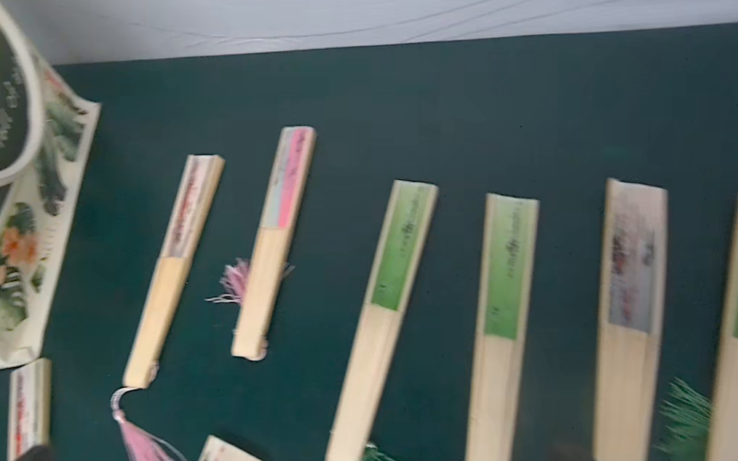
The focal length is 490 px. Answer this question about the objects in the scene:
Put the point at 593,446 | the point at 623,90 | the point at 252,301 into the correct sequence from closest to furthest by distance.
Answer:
1. the point at 593,446
2. the point at 252,301
3. the point at 623,90

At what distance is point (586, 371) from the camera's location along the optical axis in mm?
356

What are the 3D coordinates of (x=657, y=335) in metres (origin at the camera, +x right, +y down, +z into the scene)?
(0.182, 0.062, 0.362)

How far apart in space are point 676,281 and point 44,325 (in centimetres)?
50.9

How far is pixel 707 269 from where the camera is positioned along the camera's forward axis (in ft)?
1.26

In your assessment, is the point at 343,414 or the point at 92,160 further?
the point at 92,160

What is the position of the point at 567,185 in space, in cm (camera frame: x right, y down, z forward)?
(15.4, -3.5, 42.9)

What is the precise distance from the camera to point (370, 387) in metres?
0.36

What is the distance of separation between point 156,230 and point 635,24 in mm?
498

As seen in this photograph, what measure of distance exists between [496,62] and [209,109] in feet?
1.00

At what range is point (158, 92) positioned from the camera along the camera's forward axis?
559 mm

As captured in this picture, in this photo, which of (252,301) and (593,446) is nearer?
(593,446)

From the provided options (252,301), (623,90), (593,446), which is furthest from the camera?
(623,90)

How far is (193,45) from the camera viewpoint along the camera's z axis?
0.59 metres

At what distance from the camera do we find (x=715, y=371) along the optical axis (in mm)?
351

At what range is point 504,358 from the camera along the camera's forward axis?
36.3 cm

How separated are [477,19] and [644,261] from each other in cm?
27.5

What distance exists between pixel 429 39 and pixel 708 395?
0.38 meters

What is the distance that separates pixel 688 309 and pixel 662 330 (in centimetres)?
2.4

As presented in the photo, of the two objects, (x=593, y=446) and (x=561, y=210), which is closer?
(x=593, y=446)

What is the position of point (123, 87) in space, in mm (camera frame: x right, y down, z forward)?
(-314, -171, 573)

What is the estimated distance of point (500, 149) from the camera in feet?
1.49

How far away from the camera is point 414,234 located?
419 mm
